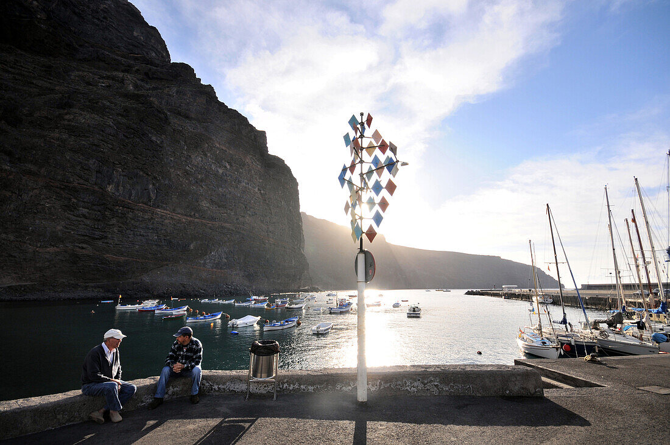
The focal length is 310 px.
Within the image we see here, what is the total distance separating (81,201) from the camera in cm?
6706

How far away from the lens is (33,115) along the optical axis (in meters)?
64.6

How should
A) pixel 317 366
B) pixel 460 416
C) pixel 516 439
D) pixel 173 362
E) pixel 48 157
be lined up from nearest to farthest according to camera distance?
pixel 516 439 < pixel 460 416 < pixel 173 362 < pixel 317 366 < pixel 48 157

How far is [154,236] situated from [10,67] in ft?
151

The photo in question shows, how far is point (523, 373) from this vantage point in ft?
22.4

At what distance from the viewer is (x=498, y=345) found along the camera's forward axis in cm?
3719

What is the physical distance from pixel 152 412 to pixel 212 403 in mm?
1080

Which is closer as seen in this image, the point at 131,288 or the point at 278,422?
the point at 278,422

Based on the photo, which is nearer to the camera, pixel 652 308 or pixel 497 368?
pixel 497 368

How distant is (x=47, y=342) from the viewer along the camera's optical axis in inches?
1174

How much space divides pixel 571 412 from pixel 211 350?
31.0 metres

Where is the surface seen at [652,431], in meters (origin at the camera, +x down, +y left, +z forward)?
(3.42, -5.19, 5.02)

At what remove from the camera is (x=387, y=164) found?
7055mm

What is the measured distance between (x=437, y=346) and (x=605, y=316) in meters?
53.7

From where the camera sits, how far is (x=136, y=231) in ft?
247

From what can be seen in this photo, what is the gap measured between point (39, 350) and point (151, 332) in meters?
12.0

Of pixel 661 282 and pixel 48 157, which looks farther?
pixel 48 157

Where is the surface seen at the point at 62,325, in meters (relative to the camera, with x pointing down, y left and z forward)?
(12.85, 33.84, 38.12)

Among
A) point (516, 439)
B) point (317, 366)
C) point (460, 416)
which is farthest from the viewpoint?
point (317, 366)

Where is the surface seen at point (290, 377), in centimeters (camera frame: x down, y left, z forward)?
(350, 101, 695)

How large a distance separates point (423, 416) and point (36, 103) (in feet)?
306

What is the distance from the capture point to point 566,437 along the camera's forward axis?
482cm

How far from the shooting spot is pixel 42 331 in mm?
34281
